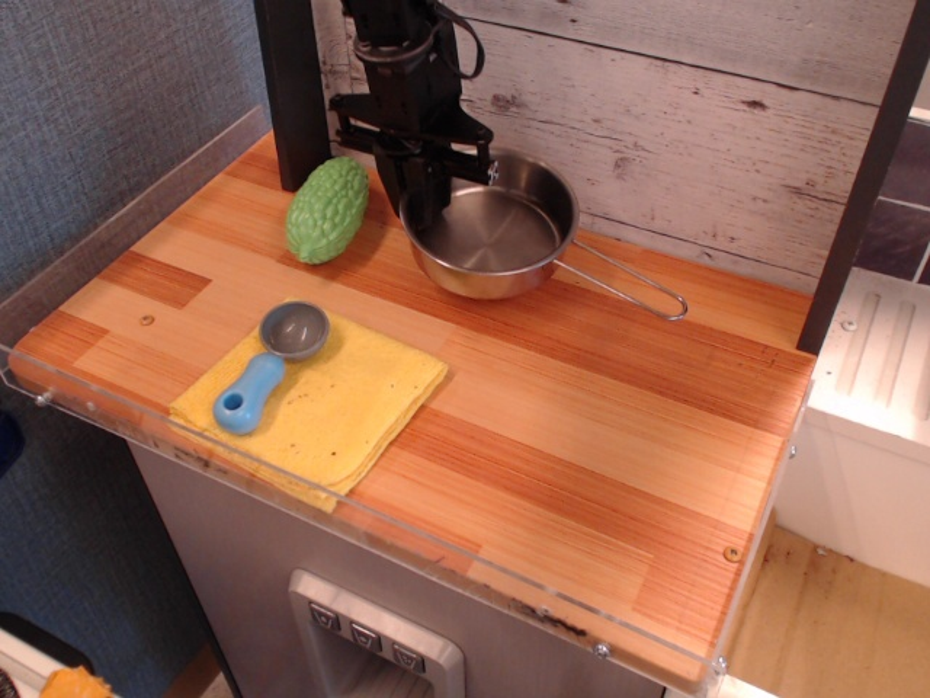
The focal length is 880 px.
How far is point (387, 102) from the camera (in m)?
0.458
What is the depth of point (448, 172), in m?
0.479
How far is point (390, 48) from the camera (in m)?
0.433
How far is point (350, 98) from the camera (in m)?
0.492
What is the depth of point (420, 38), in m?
0.436
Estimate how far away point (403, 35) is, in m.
0.426
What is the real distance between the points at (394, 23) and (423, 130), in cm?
5.8
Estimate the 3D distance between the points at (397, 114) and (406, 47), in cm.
3.9
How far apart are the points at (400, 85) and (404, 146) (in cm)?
4.7
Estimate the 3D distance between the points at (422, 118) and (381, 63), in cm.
4.0
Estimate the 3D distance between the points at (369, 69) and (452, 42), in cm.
4.8
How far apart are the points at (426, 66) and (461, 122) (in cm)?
3.4
